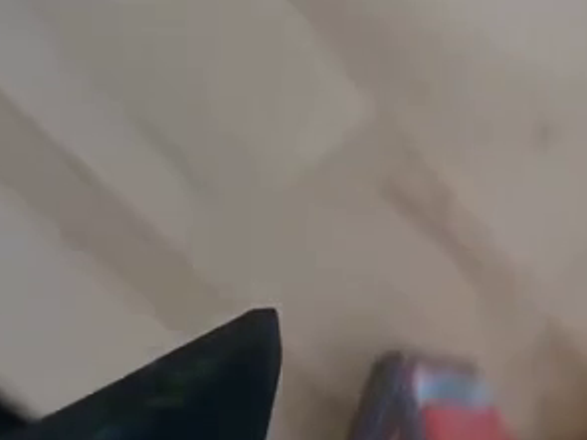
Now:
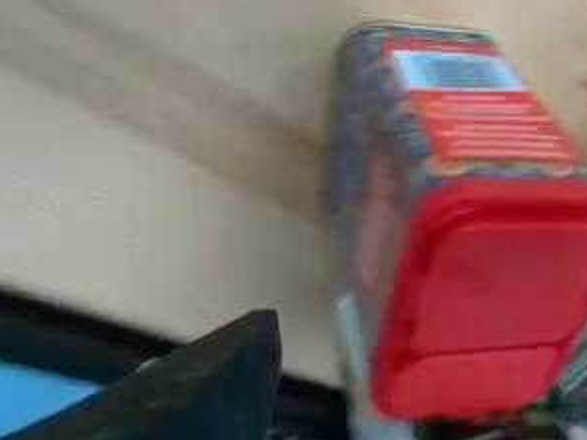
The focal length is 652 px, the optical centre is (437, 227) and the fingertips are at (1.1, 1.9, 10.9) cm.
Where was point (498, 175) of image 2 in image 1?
out of view
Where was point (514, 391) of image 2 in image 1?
out of view
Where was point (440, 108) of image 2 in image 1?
[437, 416]
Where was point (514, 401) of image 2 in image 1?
out of view
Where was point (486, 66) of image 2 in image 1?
[469, 386]
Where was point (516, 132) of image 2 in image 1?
[479, 438]
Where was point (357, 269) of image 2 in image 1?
out of view
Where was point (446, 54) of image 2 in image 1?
[446, 375]
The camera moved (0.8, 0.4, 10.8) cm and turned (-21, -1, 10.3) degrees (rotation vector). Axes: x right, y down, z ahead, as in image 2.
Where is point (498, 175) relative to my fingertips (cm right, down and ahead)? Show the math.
Match in image 1: out of view, so can't triangulate
Estimated depth ≈ 13.2 cm
Right of the camera = (x − centre x) × depth ÷ focal length = (498 − 437) × 13.2 ÷ 652 = 1.2 cm
Down from the camera = (y − centre y) × depth ÷ focal length = (175 − 227) × 13.2 ÷ 652 = -1.1 cm
From the fingertips = (right, down, depth) − fingertips = (1.2, -1.1, 13.2) − (1.1, 1.9, 10.9) = (0.1, -3.0, 2.3) cm
Would the fingertips close on that exact spot? no
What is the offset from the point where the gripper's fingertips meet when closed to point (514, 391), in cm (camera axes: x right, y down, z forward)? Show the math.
Match in image 1: out of view, so can't triangulate
Estimated depth ≈ 16.8 cm
Right of the camera = (x − centre x) × depth ÷ focal length = (514 − 437) × 16.8 ÷ 652 = 2.0 cm
Down from the camera = (y − centre y) × depth ÷ focal length = (391 − 227) × 16.8 ÷ 652 = 4.2 cm
From the fingertips = (right, down, depth) − fingertips = (2.0, 4.2, 16.8) − (1.1, 1.9, 10.9) = (0.9, 2.3, 5.9) cm
Would the fingertips close on that exact spot? no
